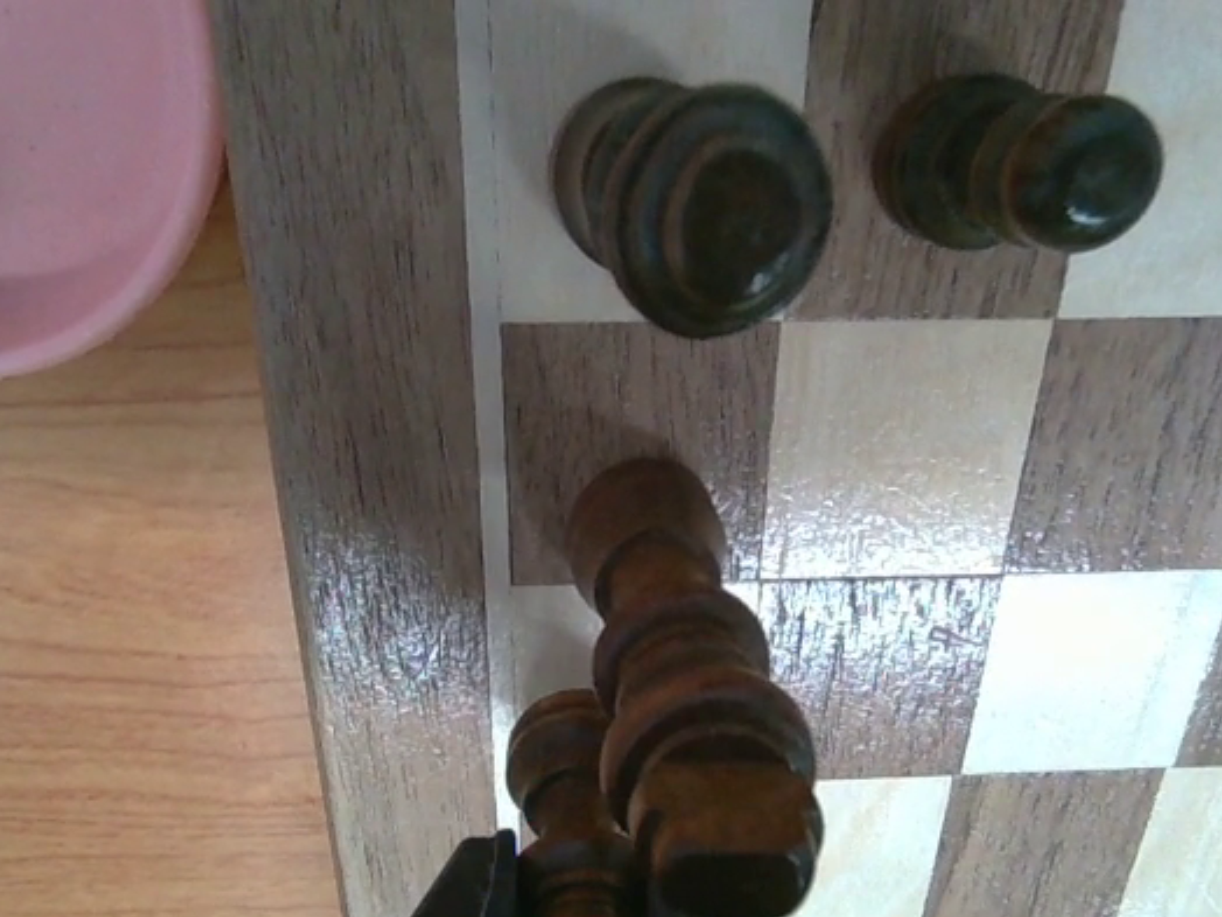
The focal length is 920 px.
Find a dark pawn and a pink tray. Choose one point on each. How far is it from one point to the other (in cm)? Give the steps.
Dark pawn: pixel (693, 192), depth ≈ 4.7 cm
Pink tray: pixel (82, 99), depth ≈ 10.3 cm
Difference across the image ≈ 7.1 cm
Depth difference = 10.3 - 4.7 = 5.6 cm
Total distance = √(difference across the image² + depth difference²) = √(7.1² + 5.6²) = 9.0 cm
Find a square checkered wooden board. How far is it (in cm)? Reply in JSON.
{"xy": [1020, 484], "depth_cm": 10.6}
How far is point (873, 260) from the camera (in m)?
0.094
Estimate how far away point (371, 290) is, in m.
0.093
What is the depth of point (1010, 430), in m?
0.103
